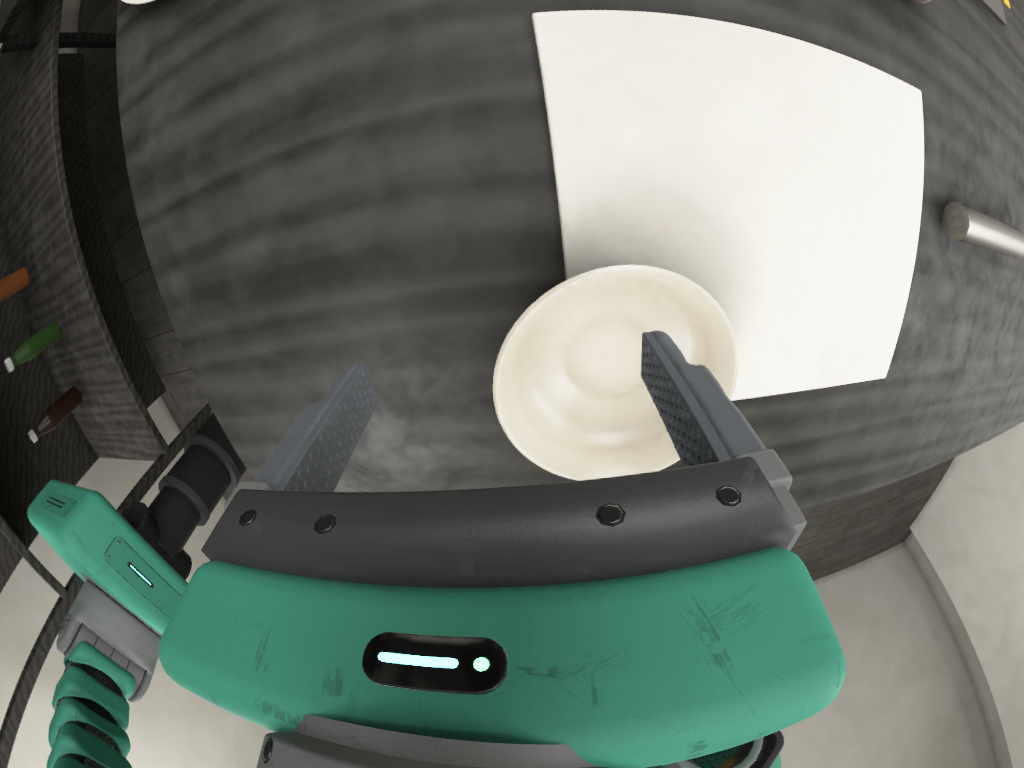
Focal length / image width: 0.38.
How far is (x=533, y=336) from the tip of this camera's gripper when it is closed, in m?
0.089

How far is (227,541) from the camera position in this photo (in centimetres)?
5.8

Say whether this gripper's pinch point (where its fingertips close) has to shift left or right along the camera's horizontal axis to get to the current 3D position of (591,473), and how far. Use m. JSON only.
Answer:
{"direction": "right", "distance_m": 0.059}

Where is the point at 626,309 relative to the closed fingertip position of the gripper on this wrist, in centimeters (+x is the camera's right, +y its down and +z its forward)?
(7.6, -4.1, 8.1)

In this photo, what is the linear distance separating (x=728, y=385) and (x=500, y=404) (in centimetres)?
14.2

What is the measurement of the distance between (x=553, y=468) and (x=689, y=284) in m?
0.143

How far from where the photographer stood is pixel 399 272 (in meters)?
0.238

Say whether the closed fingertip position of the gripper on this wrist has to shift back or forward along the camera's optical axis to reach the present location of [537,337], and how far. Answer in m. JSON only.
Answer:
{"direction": "forward", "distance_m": 0.086}

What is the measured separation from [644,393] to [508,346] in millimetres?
116

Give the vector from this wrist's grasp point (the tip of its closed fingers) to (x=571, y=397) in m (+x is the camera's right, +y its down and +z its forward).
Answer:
(0.046, 0.016, 0.116)

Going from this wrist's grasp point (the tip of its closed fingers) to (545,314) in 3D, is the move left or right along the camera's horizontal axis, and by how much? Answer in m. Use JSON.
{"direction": "right", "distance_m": 0.024}

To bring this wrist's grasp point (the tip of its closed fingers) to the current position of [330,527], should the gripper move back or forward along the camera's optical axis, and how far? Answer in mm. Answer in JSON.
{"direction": "back", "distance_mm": 91}

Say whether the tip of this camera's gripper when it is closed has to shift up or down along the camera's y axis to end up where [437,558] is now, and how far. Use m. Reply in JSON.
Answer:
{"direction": "down", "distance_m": 0.033}

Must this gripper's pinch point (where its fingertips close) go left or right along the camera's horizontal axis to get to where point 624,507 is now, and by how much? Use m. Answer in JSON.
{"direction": "right", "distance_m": 0.022}

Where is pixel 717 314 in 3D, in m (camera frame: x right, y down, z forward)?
(0.113, -0.038, 0.190)

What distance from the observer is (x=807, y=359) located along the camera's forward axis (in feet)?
0.836

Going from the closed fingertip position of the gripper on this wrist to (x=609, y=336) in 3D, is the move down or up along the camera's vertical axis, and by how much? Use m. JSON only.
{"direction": "up", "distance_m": 0.025}

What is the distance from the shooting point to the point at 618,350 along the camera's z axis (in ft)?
0.825

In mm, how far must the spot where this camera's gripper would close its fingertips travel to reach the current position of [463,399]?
142

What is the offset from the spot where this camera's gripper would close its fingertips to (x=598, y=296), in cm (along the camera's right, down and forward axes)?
(5.6, -4.7, 7.3)
